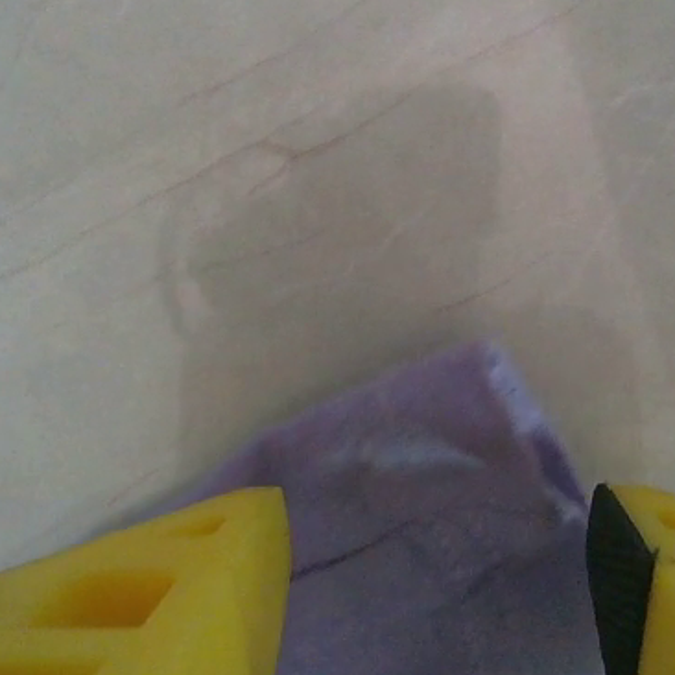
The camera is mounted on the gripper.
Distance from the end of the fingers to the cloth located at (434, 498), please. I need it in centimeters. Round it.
Around 1 centimeter
